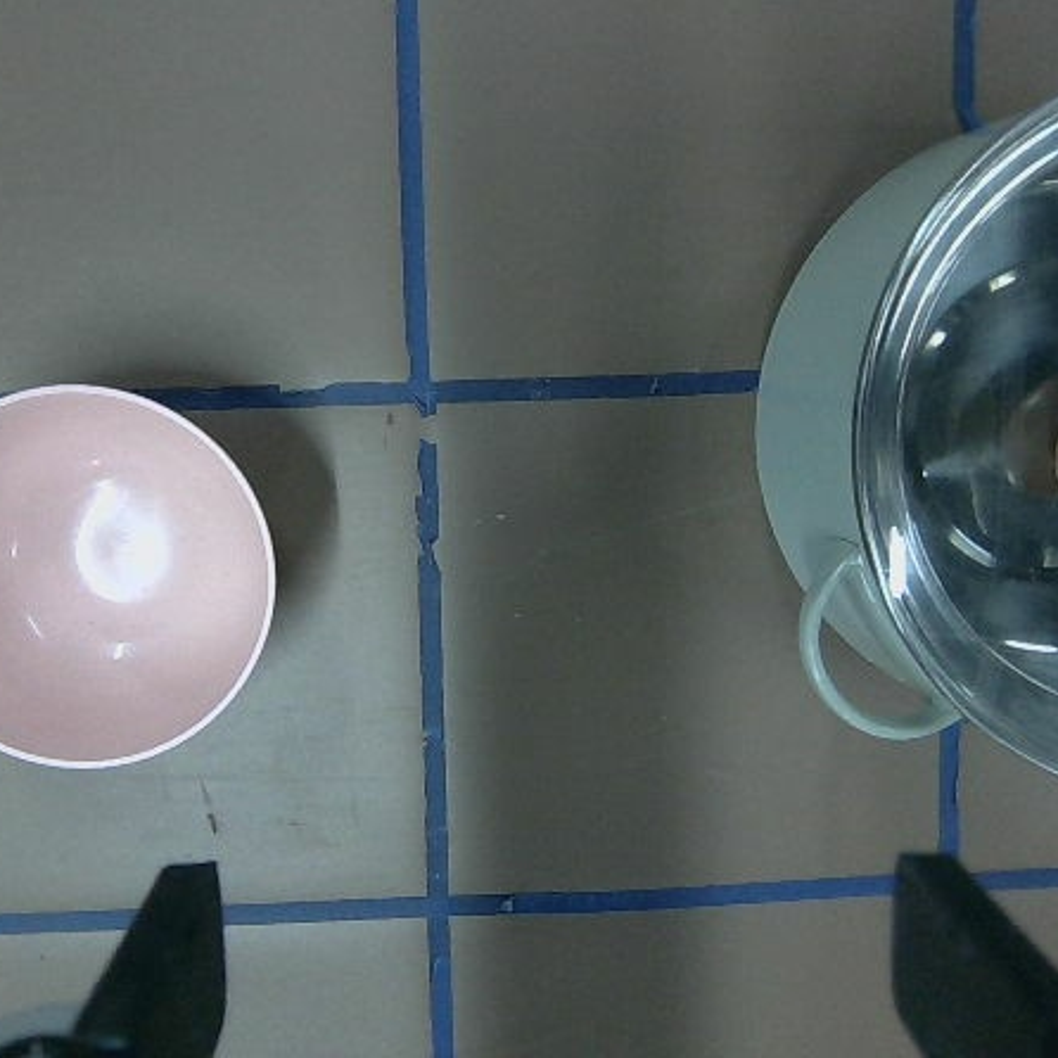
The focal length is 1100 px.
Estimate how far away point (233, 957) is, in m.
0.51
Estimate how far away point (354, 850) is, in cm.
50.6
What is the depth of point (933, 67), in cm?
47.9
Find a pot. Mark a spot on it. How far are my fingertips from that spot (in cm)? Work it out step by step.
Where the fingertips would meet: pixel (549, 886), depth ≈ 16.0 cm
Pot: pixel (988, 387), depth ≈ 45.7 cm
Forward = object depth − fingertip depth = 45.7 − 16.0 = 29.7 cm
Right of the fingertips ≈ 20.5 cm
Down from the fingertips ≈ -10.0 cm
Straight-line distance = √(forward² + right² + down²) = √(29.7² + 20.5² + (-10.0)²) = 37.4 cm
